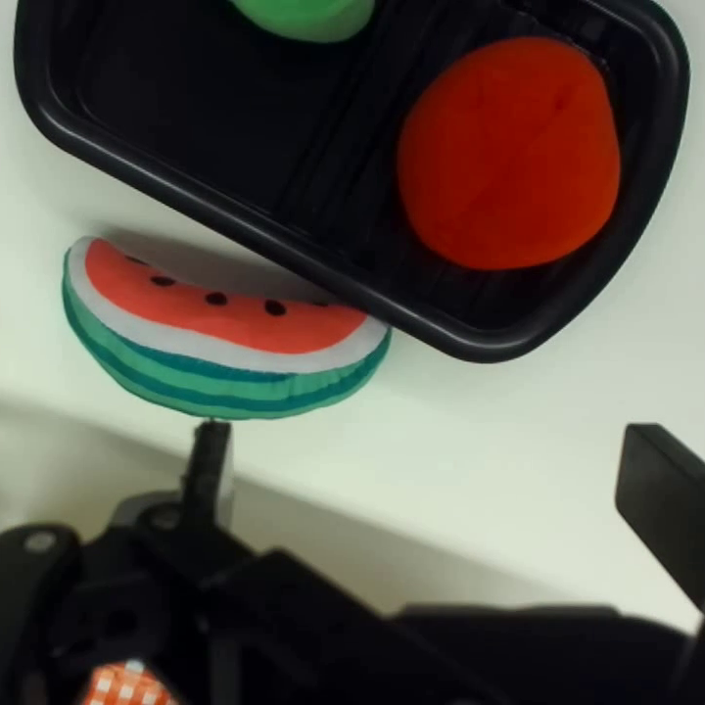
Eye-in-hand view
> For the watermelon plush toy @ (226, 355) to come late in a sideways sweep across the picture, which side should the sweep start on, right or left?
Right
> Would turning the camera right swing it away from or toward the watermelon plush toy?
Away from
